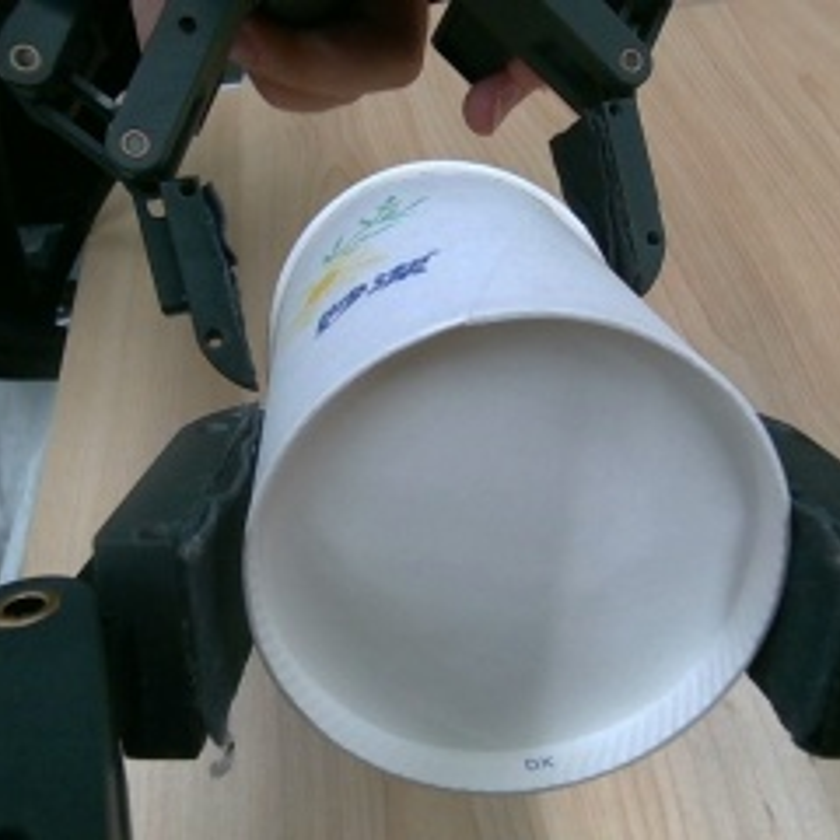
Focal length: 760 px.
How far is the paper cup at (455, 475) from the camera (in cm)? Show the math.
Real size ≈ 5.3 cm
Edges: (260, 453), (785, 514)
Apparent size = sqrt((785 - 260)^2 + (514 - 453)^2) = 529 px
Depth = focal length * real size / apparent size = 760 * 5.3 / 529 = 7.6 cm
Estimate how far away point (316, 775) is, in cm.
20.2
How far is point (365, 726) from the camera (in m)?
0.082
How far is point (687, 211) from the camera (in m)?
0.306
